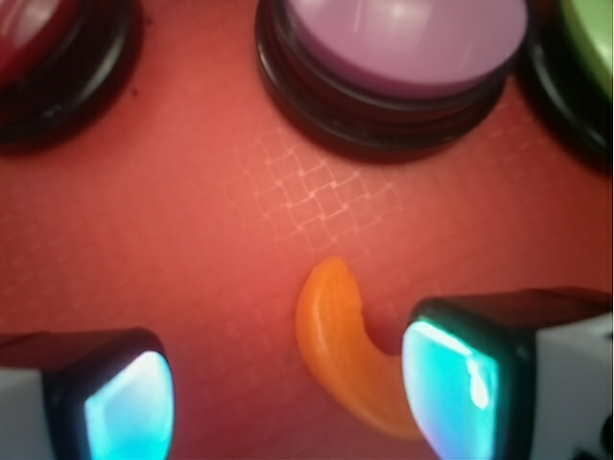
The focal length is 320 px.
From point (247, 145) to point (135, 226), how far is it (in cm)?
4.7

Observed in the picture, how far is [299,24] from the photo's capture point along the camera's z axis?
0.08 metres

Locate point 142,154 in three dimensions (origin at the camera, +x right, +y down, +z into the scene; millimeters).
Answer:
(-51, -28, 107)

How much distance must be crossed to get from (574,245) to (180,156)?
0.15 m

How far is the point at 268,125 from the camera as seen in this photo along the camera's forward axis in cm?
11.0

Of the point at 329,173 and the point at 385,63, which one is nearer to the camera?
the point at 385,63

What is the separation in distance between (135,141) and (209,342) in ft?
0.24

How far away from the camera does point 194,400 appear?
99 mm

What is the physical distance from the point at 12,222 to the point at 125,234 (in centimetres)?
4.3

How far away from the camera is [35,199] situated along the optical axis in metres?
0.10

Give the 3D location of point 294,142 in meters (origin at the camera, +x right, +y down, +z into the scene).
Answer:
(0.001, -0.032, 0.109)

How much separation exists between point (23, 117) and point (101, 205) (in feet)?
0.12

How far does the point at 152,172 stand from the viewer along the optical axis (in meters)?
0.11

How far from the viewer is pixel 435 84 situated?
0.08 metres

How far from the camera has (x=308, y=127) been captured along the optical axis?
11.0 centimetres

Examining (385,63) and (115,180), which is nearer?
(385,63)

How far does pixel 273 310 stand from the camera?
10.3 centimetres

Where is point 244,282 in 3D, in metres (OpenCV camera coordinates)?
(-0.016, 0.016, 0.104)

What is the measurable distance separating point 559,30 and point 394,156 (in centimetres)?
7.3

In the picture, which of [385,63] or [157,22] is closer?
[385,63]

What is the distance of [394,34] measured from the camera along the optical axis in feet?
0.26
